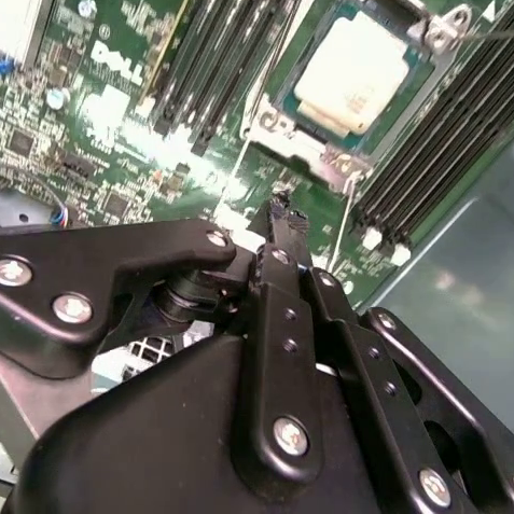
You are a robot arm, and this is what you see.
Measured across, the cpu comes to 4.2 centimetres.
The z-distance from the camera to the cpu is 19.6 centimetres.
